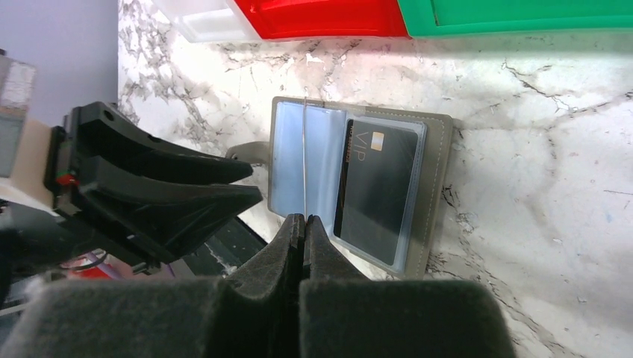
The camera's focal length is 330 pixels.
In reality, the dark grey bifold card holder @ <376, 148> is 3.9in wide.
